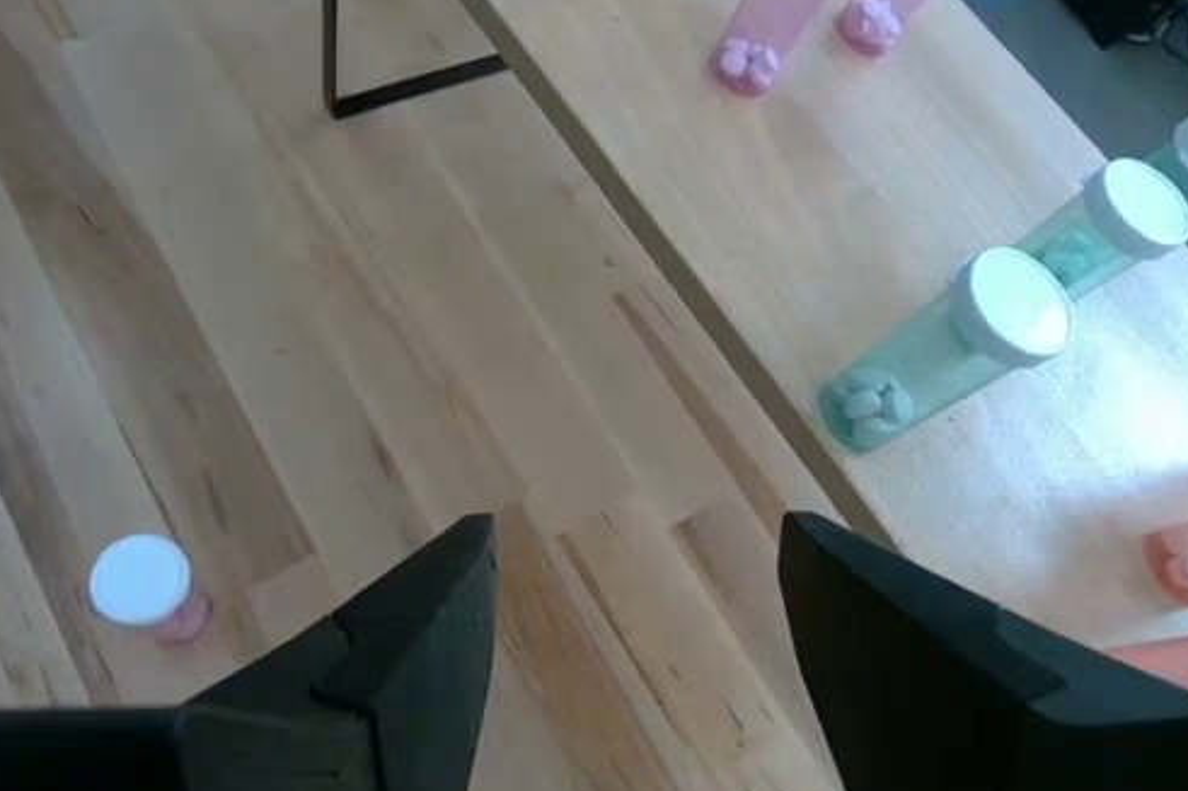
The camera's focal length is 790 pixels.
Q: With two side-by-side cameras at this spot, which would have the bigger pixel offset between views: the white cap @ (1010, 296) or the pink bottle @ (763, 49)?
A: the white cap
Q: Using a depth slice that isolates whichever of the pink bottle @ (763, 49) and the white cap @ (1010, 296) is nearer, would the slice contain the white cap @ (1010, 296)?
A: yes
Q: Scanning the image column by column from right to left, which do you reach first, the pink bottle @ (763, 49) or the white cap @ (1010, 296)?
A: the white cap
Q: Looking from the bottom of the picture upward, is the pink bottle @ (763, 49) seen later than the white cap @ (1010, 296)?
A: yes
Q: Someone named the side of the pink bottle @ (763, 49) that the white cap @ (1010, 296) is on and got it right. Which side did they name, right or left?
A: right
